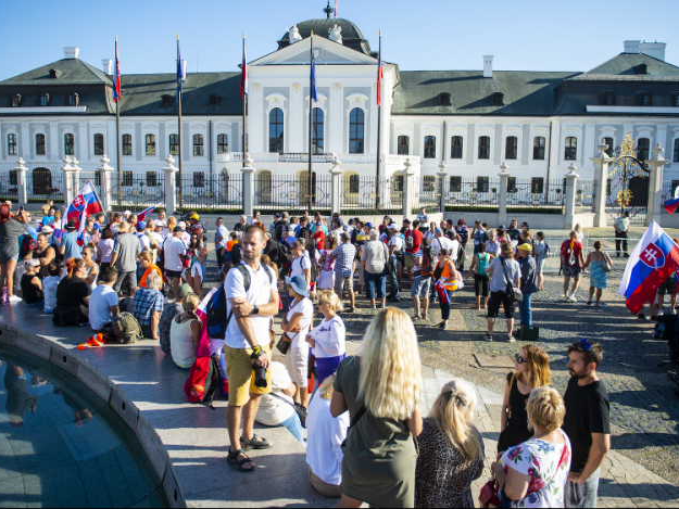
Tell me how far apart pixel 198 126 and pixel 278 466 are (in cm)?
4168

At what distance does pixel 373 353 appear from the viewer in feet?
10.4

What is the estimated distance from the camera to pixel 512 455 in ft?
11.3

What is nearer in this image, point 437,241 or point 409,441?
point 409,441

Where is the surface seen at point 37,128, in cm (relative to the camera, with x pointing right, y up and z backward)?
(-2361, 985, -4429)

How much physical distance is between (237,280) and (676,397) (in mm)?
5841

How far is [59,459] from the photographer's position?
17.7ft

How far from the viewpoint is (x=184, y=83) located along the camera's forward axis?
151 feet

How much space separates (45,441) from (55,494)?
1153 millimetres

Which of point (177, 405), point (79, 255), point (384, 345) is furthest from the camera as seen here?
point (79, 255)

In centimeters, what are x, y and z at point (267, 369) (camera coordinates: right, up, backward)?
(-59, -95, -465)

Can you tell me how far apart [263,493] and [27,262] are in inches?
318

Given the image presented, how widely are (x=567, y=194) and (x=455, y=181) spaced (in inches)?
641

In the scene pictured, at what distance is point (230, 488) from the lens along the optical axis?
432cm

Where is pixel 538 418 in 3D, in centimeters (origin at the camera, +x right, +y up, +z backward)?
(122, -101, -347)

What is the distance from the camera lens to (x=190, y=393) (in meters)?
5.95

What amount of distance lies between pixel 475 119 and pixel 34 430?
40.3 m

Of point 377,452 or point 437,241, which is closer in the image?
point 377,452

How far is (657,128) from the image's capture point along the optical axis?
4059 centimetres

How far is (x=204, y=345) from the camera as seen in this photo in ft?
19.3

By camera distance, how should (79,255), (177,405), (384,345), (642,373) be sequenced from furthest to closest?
1. (79,255)
2. (642,373)
3. (177,405)
4. (384,345)

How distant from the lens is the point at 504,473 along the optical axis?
3.54 meters

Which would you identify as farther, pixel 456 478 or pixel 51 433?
pixel 51 433
